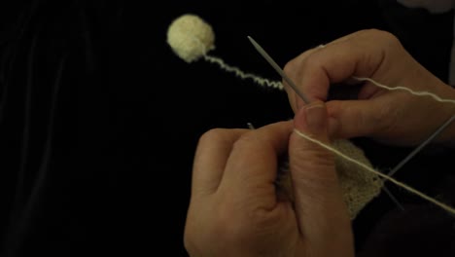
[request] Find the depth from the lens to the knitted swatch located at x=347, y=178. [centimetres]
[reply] About 29.5 cm
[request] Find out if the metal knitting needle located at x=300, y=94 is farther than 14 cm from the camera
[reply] Yes
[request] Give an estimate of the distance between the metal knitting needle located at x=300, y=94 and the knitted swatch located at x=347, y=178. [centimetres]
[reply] About 6.0 cm
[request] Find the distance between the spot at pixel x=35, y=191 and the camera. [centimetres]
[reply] About 35.6 cm
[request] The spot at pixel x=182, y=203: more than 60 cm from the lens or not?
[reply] No
